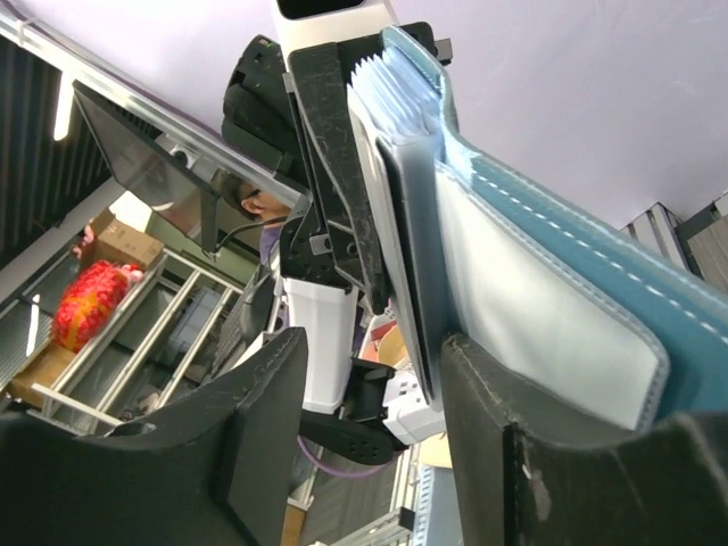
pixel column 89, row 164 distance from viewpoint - 410.0 cm
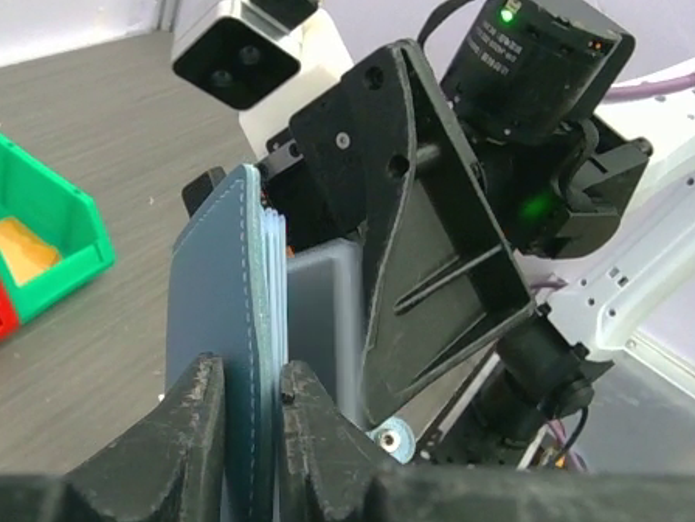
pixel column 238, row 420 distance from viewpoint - 12.6 cm
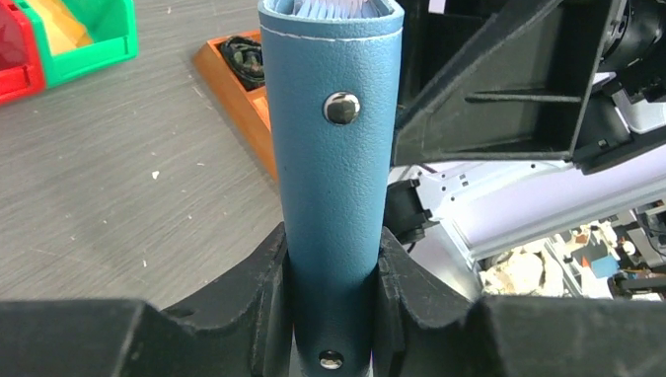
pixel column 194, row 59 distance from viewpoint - 60.1 cm
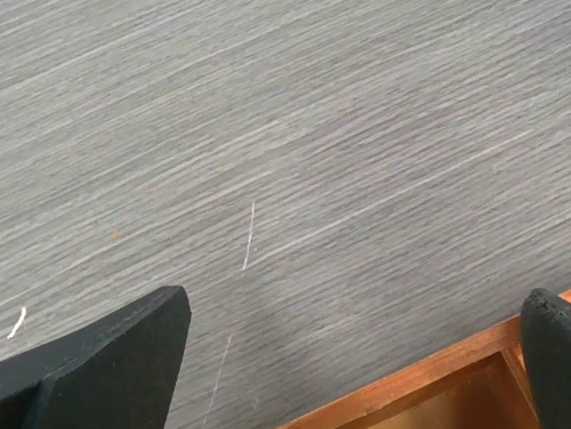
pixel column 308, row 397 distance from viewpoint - 19.4 cm
